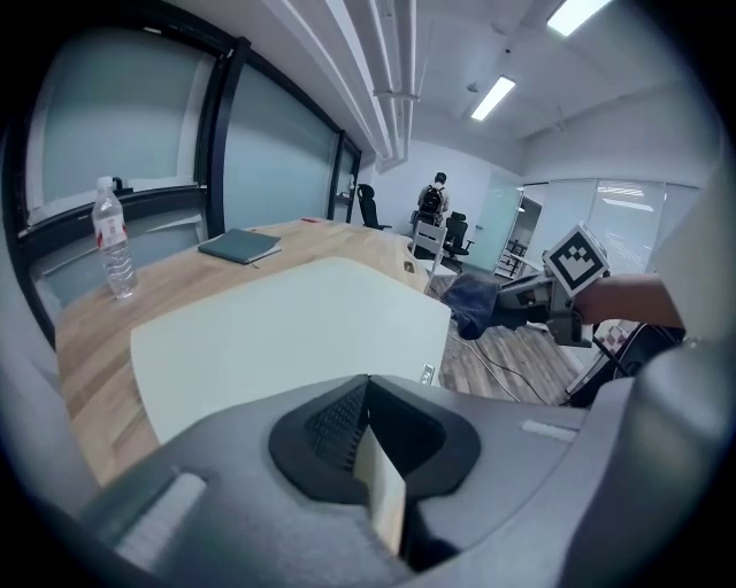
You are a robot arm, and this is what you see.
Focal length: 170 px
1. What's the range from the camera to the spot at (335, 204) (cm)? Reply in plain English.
The z-distance from the camera to the spot at (335, 204) is 229.6 centimeters.
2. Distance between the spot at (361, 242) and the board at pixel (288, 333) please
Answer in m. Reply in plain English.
Measured point to point, the spot at (361, 242) and the board at pixel (288, 333) are 0.659 meters apart.
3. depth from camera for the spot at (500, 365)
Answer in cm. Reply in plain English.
From the lens, the spot at (500, 365) is about 122.7 centimeters away.
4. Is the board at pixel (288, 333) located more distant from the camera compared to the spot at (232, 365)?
yes
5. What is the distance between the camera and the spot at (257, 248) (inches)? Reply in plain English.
The z-distance from the camera to the spot at (257, 248) is 16.7 inches.
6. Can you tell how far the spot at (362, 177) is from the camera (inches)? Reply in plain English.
The z-distance from the camera to the spot at (362, 177) is 110.2 inches.
